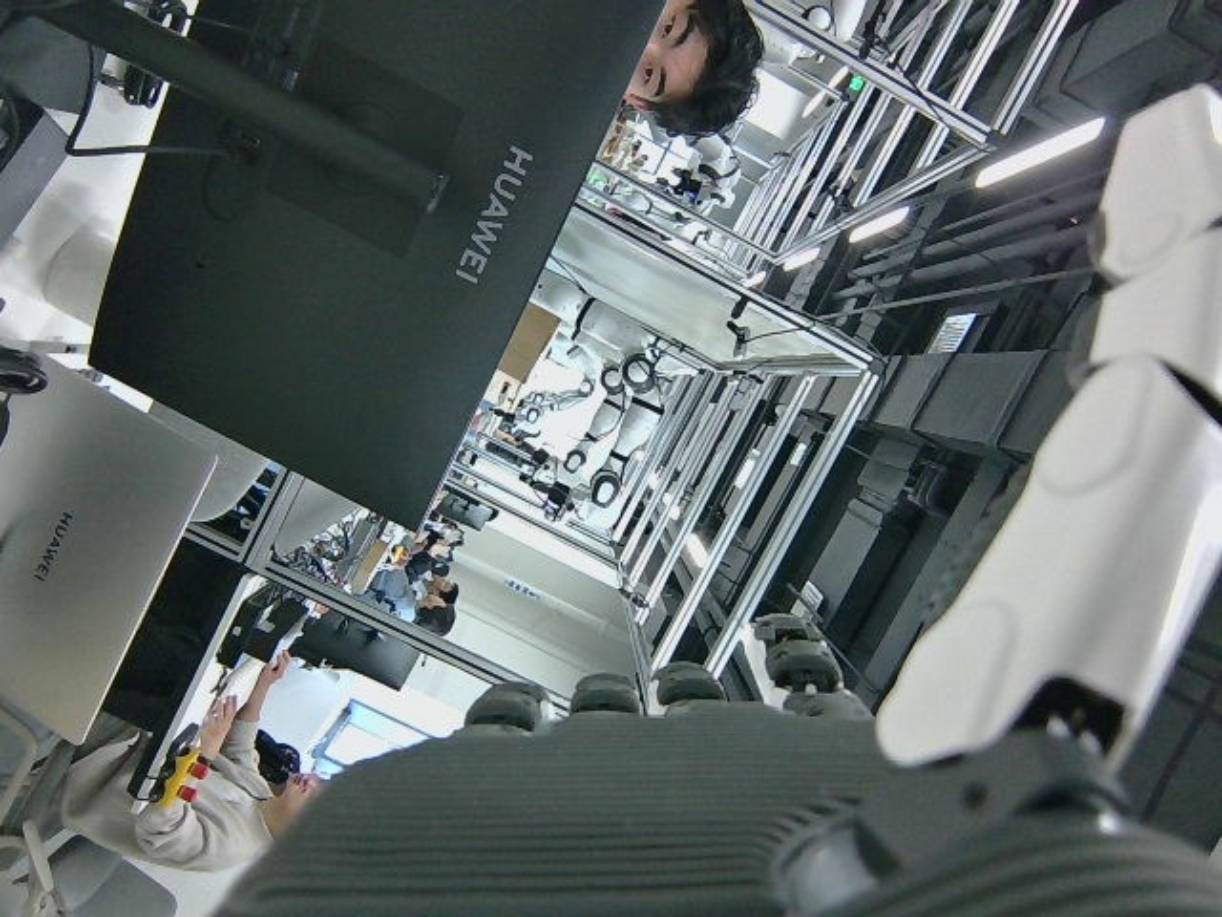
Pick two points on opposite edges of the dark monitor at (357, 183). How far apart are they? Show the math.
Physical span ≈ 31.6 cm
Endpoints: (169, 96), (542, 269)
Span in the image = √((542 - 169)² + (269 - 96)²) = 411 px
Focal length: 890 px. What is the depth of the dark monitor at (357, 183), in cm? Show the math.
Distance from the camera = focal length × physical span / span in the image = 890 × 31.6 / 411 = 68.4 cm
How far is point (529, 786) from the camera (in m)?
0.152
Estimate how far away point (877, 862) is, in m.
0.100
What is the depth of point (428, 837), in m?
0.141
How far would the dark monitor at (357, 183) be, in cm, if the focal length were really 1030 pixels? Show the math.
Distance from the camera = focal length × physical span / span in the image = 1030 × 31.6 / 411 = 79.2 cm
